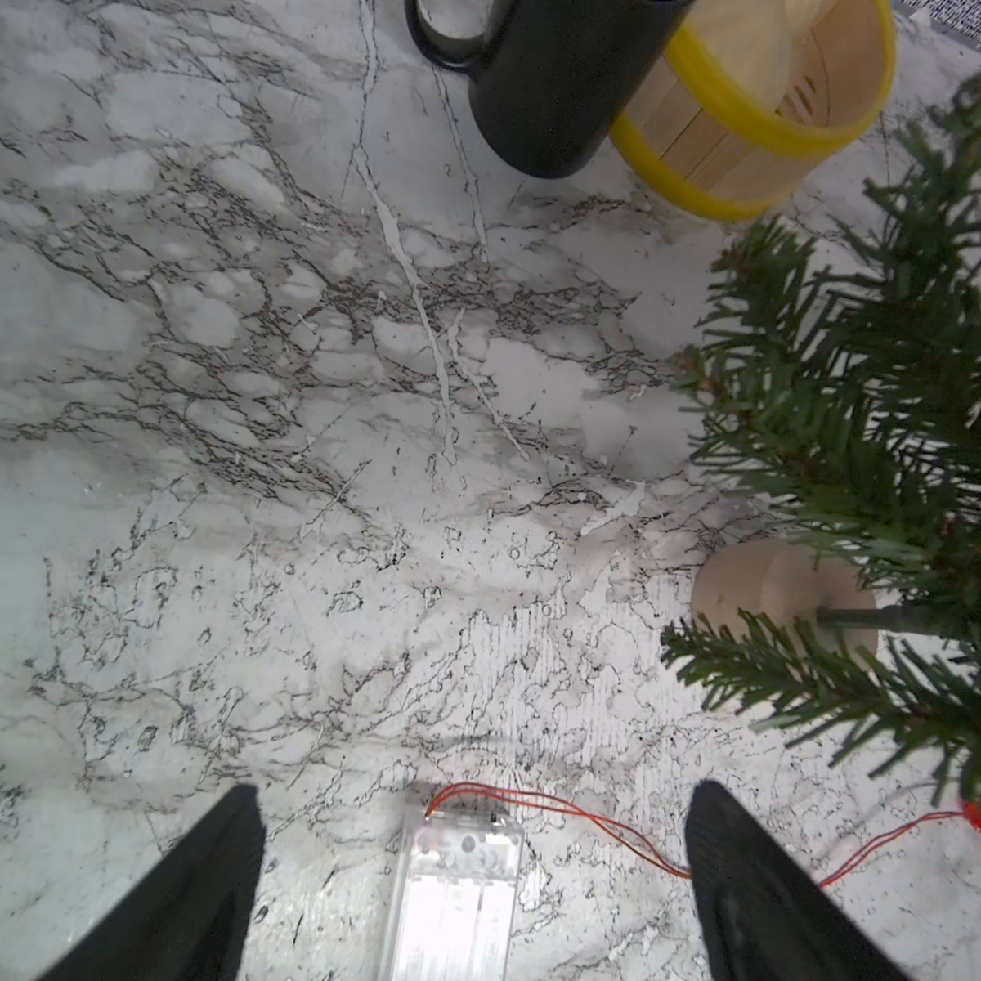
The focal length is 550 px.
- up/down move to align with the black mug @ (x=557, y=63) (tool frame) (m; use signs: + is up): 0.14
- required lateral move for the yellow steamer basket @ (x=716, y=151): right
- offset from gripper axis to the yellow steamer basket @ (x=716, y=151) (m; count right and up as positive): 0.13, 0.11
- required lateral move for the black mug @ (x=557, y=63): right
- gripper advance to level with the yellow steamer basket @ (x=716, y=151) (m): 0.27
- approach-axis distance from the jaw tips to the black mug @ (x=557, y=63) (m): 0.23
